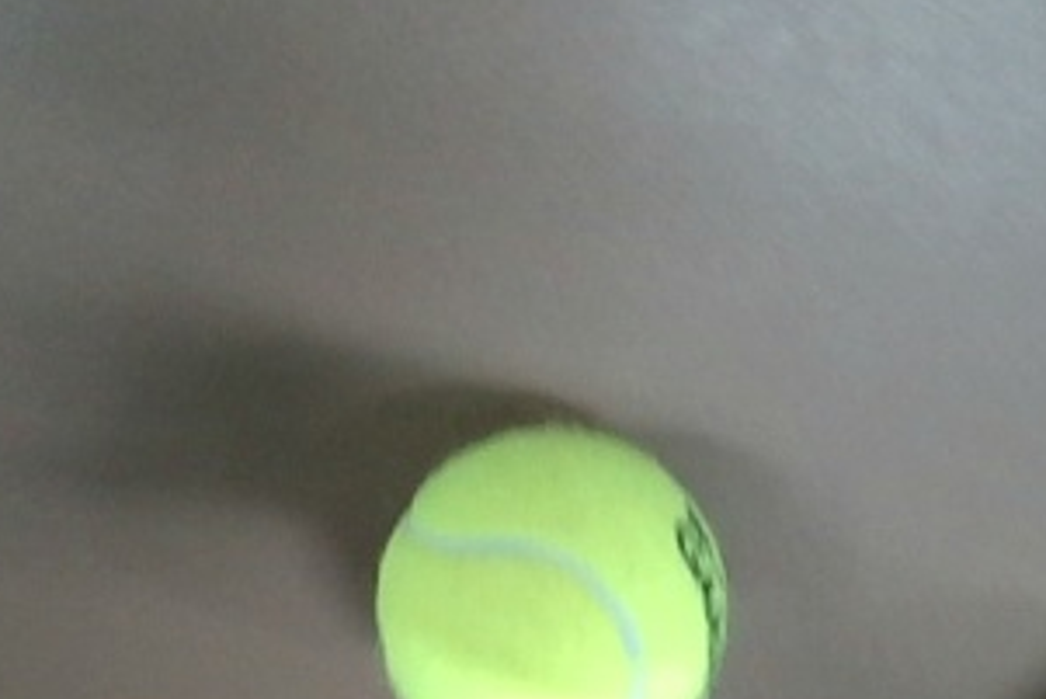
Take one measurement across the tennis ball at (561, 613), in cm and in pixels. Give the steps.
Physical span ≈ 6.3 cm
Opposite edges: (400, 521), (705, 696)
Apparent span = √((705 − 400)² + (696 − 521)²) = 352 px
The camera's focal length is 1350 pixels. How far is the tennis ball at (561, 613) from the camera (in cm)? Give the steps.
Depth = focal length × physical span / apparent span = 1350 × 6.3 / 352 = 24.2 cm
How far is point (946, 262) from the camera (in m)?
0.272
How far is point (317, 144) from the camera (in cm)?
26.7
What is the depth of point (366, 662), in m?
0.305
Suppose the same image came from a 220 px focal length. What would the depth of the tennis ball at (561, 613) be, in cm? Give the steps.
Depth = focal length × physical span / apparent span = 220 × 6.3 / 352 = 3.9 cm
